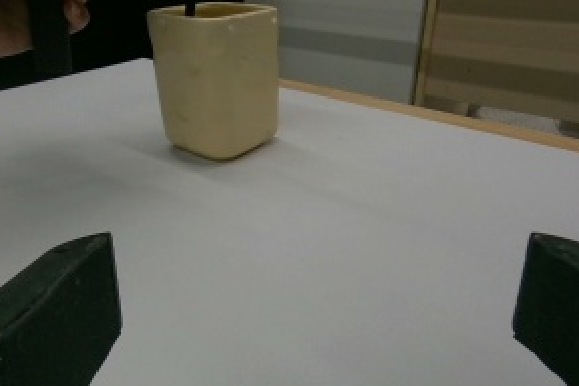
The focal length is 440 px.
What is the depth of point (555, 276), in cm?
8.2
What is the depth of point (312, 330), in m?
0.204
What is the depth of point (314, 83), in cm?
173.9
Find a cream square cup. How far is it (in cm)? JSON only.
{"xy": [216, 77], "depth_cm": 31.6}
